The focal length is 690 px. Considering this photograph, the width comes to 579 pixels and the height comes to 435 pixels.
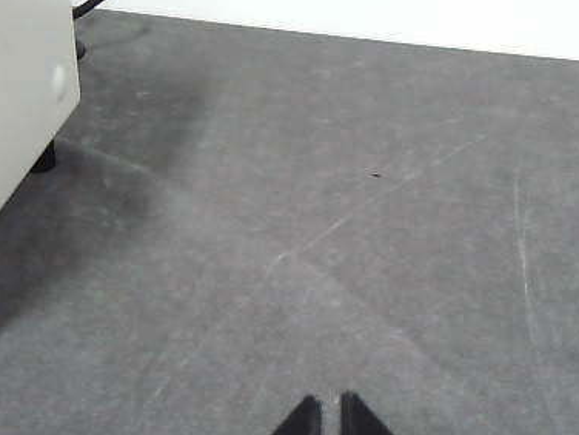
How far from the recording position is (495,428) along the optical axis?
0.272 meters

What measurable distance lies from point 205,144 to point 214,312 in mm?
173

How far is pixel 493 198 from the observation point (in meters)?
0.437

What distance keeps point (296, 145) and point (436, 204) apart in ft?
0.354

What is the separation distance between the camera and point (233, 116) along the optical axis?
1.656ft

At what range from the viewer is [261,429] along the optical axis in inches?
10.32

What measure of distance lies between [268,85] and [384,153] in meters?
0.134

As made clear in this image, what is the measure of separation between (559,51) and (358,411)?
0.664m

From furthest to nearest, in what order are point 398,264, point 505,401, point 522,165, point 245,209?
1. point 522,165
2. point 245,209
3. point 398,264
4. point 505,401

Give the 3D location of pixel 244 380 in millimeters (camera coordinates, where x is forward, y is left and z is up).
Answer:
(284, 19, -67)

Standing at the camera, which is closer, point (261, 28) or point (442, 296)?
point (442, 296)

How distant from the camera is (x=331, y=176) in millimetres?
442

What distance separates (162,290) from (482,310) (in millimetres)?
155

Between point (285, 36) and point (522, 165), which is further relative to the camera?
point (285, 36)

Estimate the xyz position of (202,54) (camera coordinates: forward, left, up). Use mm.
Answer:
(611, 74, 140)

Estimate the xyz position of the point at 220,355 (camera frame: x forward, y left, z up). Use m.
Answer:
(0.294, 0.029, -0.059)

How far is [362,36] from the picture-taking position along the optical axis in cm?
69.4

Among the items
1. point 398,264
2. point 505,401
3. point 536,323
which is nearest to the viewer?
point 505,401

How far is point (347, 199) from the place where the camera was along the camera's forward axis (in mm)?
418

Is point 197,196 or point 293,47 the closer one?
point 197,196

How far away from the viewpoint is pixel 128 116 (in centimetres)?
48.7

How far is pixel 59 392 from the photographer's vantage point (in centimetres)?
27.0

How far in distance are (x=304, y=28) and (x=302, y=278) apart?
0.408 m
